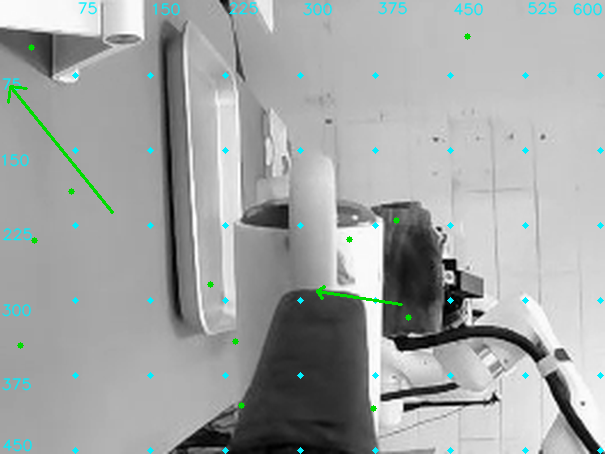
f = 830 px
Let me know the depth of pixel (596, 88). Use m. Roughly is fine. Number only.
3.8
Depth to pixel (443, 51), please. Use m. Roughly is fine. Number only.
4.0
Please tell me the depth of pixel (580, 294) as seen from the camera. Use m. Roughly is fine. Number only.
3.8
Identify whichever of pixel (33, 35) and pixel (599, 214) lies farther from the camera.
pixel (599, 214)
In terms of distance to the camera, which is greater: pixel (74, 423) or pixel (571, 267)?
pixel (571, 267)
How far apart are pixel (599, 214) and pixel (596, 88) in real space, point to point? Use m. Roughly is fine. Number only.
0.6
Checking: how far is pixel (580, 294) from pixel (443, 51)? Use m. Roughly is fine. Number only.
1.3
